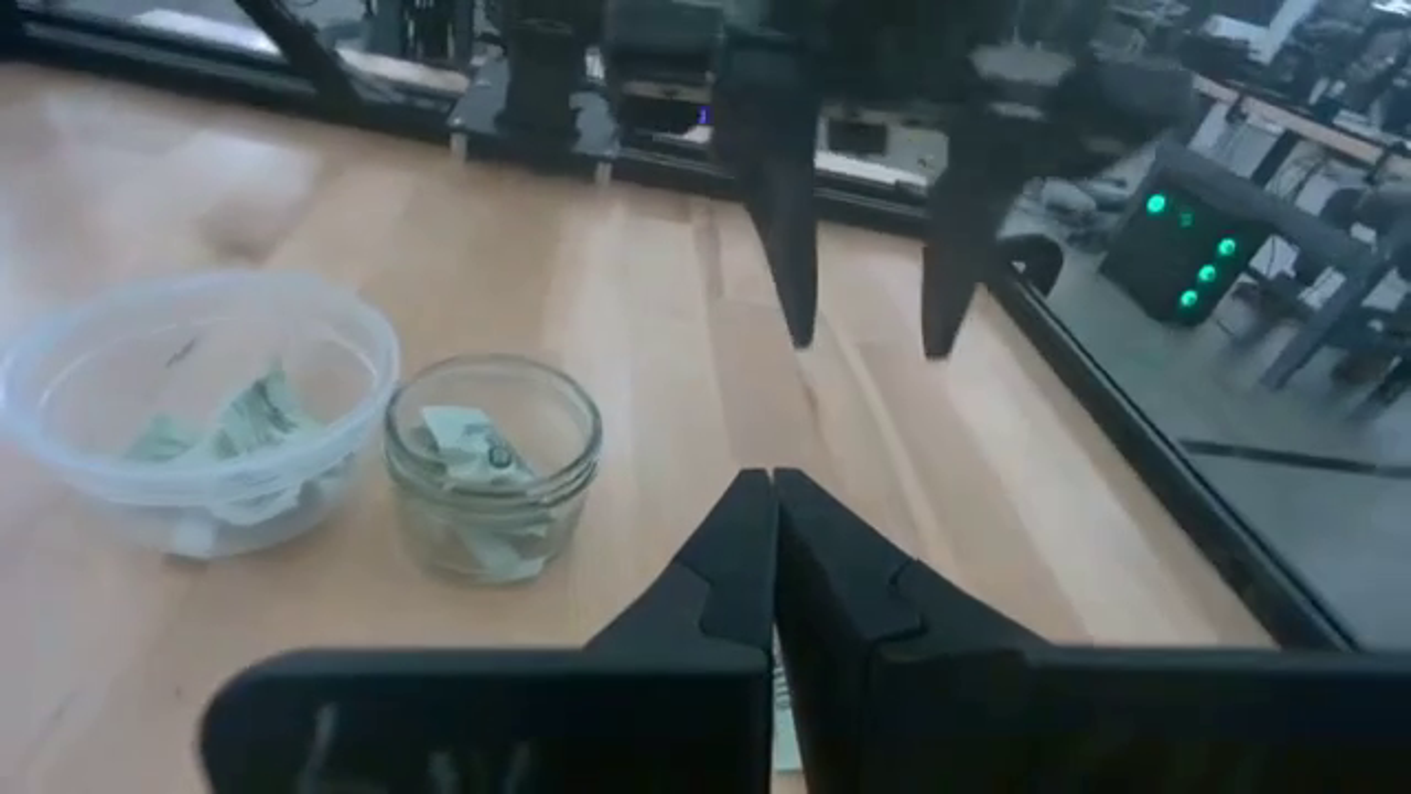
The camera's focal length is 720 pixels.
Q: For the bowl near (144, 378) to end up horizontally centred in the image, which way sideways does it need to move?
A: Right
Q: hey, in this photo is the jar near (481, 526) on the left or right side of the bowl near (144, 378)?
A: Right
Q: The jar near (481, 526) narrower than 0.09 m?
A: Yes
Q: To bring the bowl near (144, 378) over to the jar near (481, 526), does the robot need to move it down or up in the image?
A: Down
